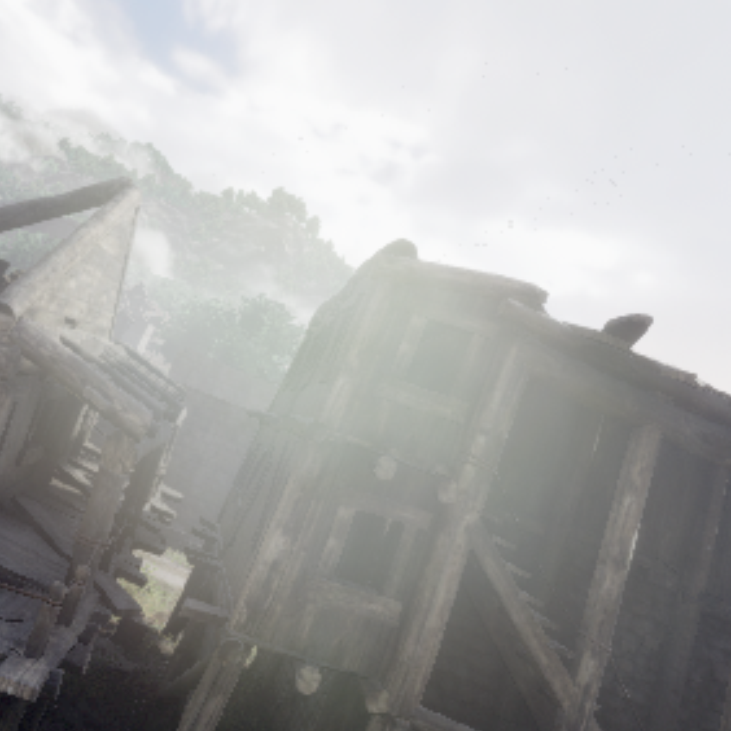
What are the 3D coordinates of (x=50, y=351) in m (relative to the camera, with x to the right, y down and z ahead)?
(-4.62, -0.25, 12.02)

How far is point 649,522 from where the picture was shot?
14697mm

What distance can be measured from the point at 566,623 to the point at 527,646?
2.65 meters

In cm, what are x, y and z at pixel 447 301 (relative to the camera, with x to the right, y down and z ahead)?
(118, -98, 1218)

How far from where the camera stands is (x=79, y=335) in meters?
15.6

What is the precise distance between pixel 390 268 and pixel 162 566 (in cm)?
1685

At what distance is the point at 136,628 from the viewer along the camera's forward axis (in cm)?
1802

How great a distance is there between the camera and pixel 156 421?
1439cm

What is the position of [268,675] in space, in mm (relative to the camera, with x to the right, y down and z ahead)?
(-2061, 6278, 18204)

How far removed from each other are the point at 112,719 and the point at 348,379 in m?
8.20

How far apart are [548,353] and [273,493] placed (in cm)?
448

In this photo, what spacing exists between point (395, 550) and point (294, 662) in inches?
75.7

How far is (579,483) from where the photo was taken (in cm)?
1434

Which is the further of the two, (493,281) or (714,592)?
(714,592)

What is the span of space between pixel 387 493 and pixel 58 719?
7477 millimetres

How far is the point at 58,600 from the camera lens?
9.77m

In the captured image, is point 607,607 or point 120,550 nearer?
point 607,607

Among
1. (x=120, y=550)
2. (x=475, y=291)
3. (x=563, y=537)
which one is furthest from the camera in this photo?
(x=120, y=550)

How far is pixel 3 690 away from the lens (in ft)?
29.5

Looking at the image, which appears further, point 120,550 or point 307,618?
point 120,550

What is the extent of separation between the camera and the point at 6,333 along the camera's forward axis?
11.9m

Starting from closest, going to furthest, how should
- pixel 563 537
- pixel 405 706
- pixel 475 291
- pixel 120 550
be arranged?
pixel 405 706
pixel 475 291
pixel 563 537
pixel 120 550

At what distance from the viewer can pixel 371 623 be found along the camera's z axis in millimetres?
11672
